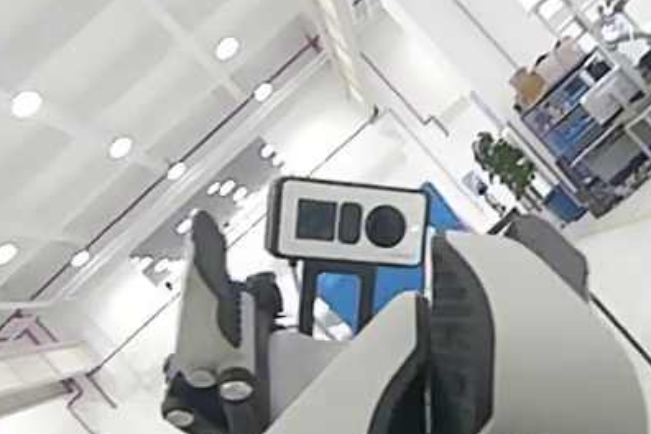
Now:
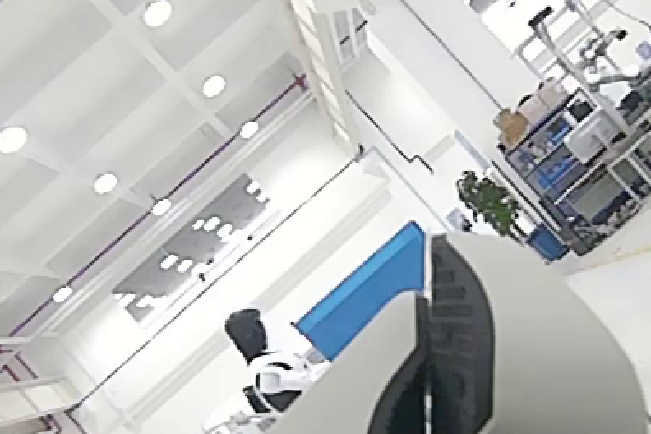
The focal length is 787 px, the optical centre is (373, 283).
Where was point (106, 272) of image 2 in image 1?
[122, 236]
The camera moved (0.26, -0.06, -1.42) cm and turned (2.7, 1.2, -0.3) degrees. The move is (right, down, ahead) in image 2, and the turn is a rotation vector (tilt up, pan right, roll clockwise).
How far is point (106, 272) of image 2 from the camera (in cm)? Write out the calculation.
Same point in image 1: (122, 236)
Lens distortion: small
Corrected for the turn = (122, 236) rotated by (-2.7, -1.2, 0.3) degrees = (104, 272)
Shift in x = 104 - 106 = -2 px, too small to triangulate
Depth: about 637.7 cm
